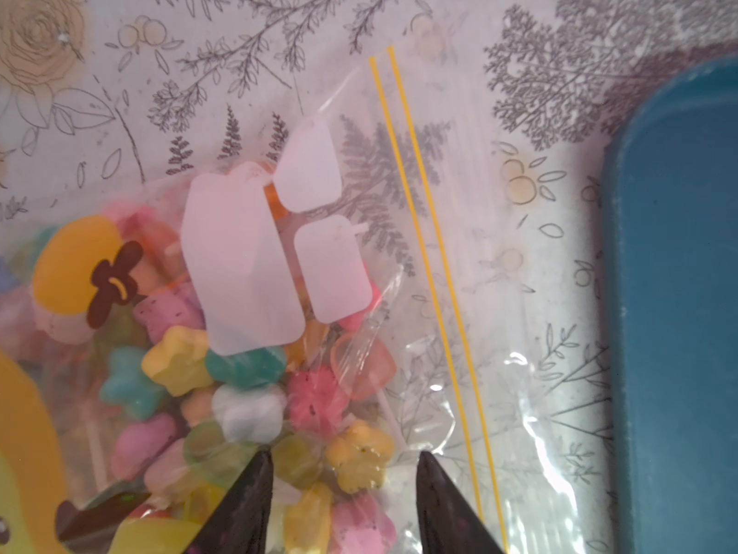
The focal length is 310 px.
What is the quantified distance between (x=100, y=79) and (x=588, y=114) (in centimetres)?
18.0

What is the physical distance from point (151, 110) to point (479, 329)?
145mm

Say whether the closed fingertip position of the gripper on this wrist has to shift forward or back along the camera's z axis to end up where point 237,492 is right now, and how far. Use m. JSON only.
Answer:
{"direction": "back", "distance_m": 0.022}

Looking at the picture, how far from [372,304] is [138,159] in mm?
103

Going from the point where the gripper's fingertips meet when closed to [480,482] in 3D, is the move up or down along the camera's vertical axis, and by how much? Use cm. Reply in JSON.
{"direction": "down", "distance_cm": 1.8}

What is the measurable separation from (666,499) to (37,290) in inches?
8.68

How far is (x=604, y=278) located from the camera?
0.12 m

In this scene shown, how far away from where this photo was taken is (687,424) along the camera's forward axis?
0.11m

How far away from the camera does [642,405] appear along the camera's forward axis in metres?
0.11

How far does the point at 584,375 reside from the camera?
11.7 centimetres

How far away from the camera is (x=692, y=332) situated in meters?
0.11

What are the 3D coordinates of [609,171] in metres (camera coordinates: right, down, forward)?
(0.081, -0.034, 0.113)

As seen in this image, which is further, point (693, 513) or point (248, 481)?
point (693, 513)

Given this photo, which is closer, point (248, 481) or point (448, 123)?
point (248, 481)

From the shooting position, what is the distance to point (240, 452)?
0.290 ft

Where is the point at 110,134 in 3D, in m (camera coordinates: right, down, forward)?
(-0.099, -0.051, 0.112)

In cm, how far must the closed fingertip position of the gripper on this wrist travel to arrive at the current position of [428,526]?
2.7

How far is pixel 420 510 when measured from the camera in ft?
0.28

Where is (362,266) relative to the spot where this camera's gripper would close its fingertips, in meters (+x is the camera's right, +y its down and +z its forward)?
(0.004, -0.057, 0.017)

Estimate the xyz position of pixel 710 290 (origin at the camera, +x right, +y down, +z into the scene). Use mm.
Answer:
(114, 4, 113)

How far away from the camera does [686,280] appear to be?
0.11m

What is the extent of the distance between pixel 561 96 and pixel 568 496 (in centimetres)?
13.5

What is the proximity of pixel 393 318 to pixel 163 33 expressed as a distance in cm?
13.2

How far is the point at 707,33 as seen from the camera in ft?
0.39
